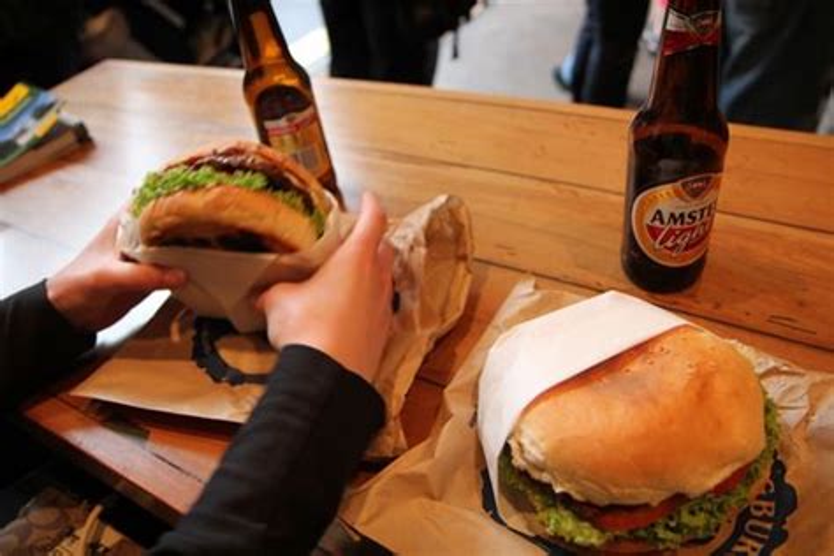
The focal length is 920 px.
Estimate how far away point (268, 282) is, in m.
0.542
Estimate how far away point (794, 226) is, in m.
0.634
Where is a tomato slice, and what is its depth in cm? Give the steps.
Pixel: (653, 511)
Edge pixels: (595, 525), (746, 472)
Span in the image = sqrt((746 - 595)^2 + (525 - 472)^2) = 160 px
True span ≈ 7.9 cm
Distance = focal length * true span / span in the image = 920 * 7.9 / 160 = 45.4 cm
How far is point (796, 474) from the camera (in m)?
0.486
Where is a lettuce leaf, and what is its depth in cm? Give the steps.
Pixel: (215, 178)
Edge pixels: (143, 182), (322, 215)
Span in the image = sqrt((322 - 143)^2 + (215 - 182)^2) = 182 px
True span ≈ 10.5 cm
Distance = focal length * true span / span in the image = 920 * 10.5 / 182 = 53.1 cm
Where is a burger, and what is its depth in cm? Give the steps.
Pixel: (231, 201)
Edge pixels: (132, 201), (329, 201)
Span in the image = 329 - 132 = 197 px
True span ≈ 11.2 cm
Distance = focal length * true span / span in the image = 920 * 11.2 / 197 = 52.3 cm
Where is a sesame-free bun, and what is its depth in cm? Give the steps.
Pixel: (646, 423)
Edge pixels: (512, 460), (760, 391)
Span in the image = sqrt((760 - 512)^2 + (460 - 391)^2) = 257 px
True span ≈ 12.7 cm
Distance = focal length * true span / span in the image = 920 * 12.7 / 257 = 45.5 cm
